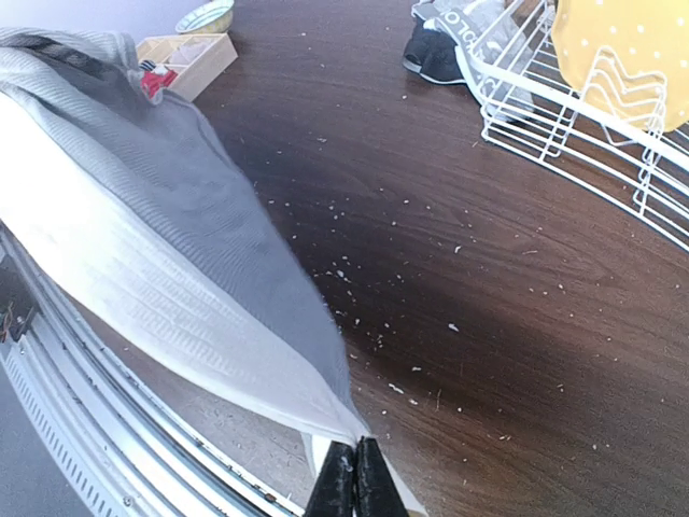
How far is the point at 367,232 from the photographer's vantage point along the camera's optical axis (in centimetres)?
32.8

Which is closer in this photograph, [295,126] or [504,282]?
[504,282]

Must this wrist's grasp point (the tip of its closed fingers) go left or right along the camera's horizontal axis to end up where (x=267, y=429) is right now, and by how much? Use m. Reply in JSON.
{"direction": "left", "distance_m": 0.067}

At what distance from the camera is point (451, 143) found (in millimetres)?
356

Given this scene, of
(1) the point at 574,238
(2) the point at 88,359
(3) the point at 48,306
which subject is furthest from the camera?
(3) the point at 48,306

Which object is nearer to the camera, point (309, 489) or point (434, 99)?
point (309, 489)

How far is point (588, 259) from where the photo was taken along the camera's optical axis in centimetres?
27.3

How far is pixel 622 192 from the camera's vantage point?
0.958 feet

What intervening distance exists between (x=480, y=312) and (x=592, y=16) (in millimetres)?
337

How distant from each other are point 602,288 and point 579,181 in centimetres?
11.0

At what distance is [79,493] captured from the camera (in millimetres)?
252

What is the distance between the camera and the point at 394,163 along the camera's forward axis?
14.09 inches

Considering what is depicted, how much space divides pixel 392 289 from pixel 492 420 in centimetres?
13.3

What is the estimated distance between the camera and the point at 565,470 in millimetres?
205

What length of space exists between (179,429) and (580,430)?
1.098 ft

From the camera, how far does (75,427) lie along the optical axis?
0.29m

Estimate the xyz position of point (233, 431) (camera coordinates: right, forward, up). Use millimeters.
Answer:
(-96, 269, -145)

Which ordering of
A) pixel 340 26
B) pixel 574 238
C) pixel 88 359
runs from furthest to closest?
pixel 340 26 → pixel 88 359 → pixel 574 238

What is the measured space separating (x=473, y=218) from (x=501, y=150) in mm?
91

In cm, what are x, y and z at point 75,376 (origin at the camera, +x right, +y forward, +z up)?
(-31.1, 31.9, -13.7)

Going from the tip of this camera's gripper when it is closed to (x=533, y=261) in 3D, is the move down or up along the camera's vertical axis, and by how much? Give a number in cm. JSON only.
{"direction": "up", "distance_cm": 5.0}

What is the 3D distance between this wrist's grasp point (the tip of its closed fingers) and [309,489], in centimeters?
19.3

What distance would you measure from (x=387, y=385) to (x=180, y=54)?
1.866 ft

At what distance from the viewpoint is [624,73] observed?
278mm

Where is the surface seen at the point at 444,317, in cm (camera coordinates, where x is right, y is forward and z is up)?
(7.5, 28.0, -4.8)

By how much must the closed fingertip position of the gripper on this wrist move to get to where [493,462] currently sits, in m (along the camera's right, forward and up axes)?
(0.103, 0.130, -0.095)

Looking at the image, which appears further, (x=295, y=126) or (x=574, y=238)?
(x=295, y=126)
